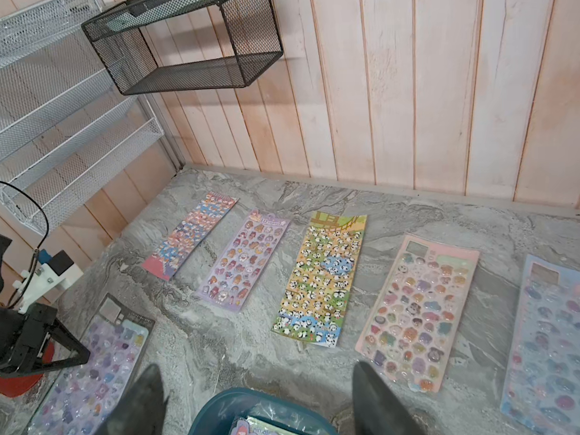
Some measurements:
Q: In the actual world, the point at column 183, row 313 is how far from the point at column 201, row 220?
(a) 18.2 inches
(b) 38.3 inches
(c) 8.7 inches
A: (c) 8.7 inches
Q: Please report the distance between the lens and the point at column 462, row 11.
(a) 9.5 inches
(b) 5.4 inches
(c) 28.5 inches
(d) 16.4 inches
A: (d) 16.4 inches
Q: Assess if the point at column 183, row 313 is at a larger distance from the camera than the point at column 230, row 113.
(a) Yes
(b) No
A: (b) No
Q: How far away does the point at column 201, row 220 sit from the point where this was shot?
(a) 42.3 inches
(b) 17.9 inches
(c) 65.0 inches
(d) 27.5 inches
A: (d) 27.5 inches
